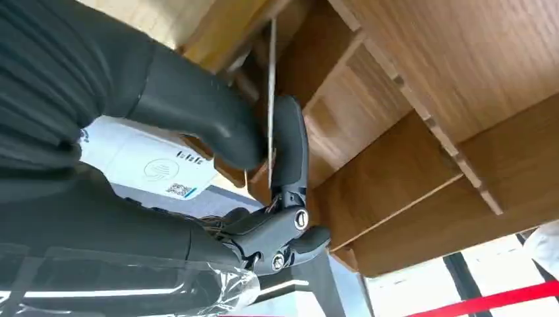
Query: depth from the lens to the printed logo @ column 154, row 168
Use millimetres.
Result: 245
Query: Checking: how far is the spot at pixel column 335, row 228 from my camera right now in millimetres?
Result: 213
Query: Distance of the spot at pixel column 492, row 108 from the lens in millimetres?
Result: 187
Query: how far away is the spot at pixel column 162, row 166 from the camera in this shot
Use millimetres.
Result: 245
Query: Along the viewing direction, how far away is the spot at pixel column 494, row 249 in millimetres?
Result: 3059
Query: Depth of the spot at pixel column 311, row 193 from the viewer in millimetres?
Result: 237
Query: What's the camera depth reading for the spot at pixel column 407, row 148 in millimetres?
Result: 189
